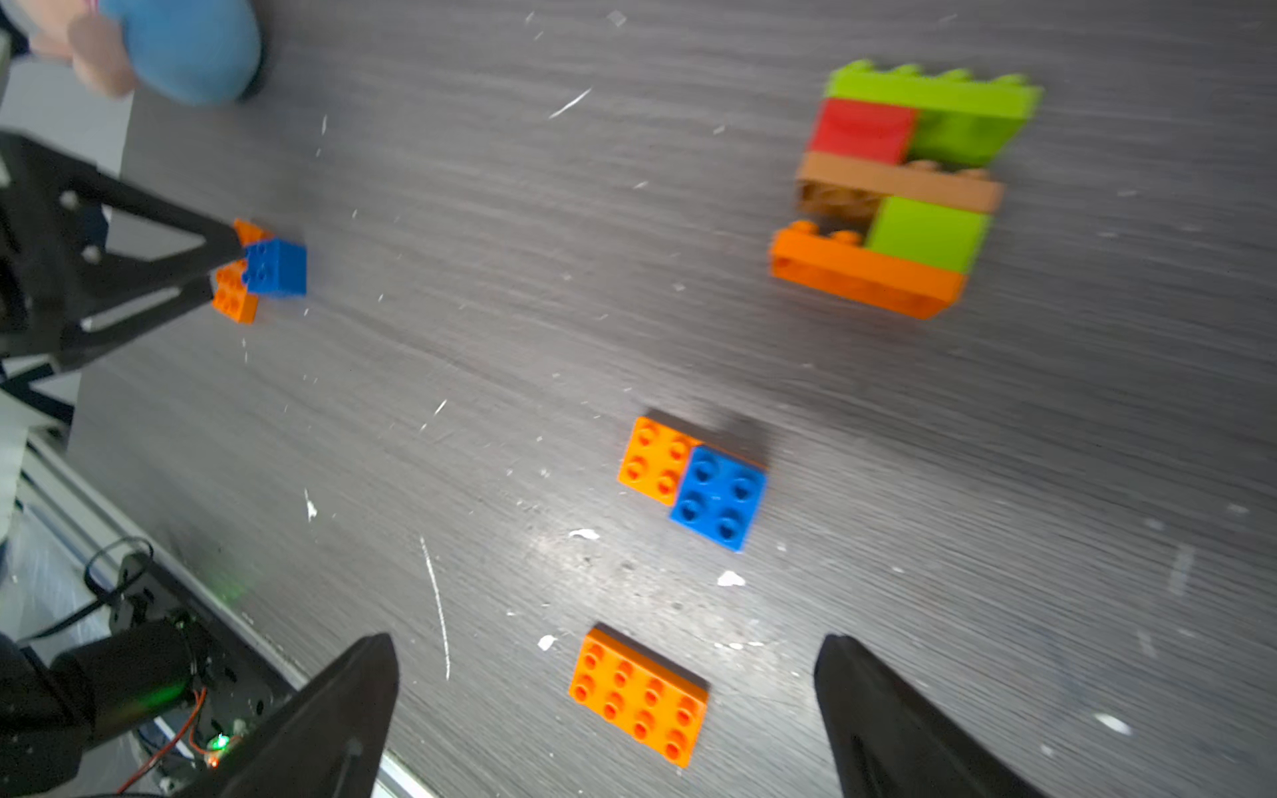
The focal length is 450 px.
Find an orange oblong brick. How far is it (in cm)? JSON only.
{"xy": [831, 264], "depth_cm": 16.6}
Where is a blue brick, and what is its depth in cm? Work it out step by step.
Location: (720, 491)
Endpoints: (703, 535), (734, 458)
Apparent span = sqrt((734 - 703)**2 + (535 - 458)**2) = 83 px
Actual span ~ 3.2 cm
Distance = focal length * actual span / apparent span = 450 * 3.2 / 83 = 17.3 cm
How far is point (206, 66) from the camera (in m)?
0.29
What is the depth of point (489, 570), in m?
0.26
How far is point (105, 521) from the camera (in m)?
0.41
